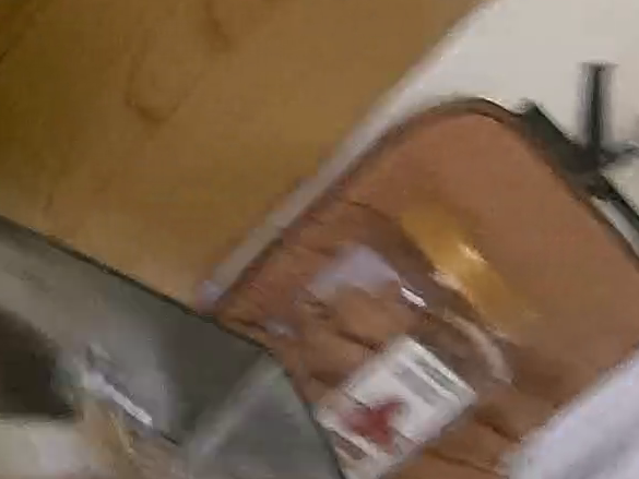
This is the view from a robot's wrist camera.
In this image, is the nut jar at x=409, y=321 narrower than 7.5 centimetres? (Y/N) N
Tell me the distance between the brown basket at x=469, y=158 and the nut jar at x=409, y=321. 11.7 centimetres
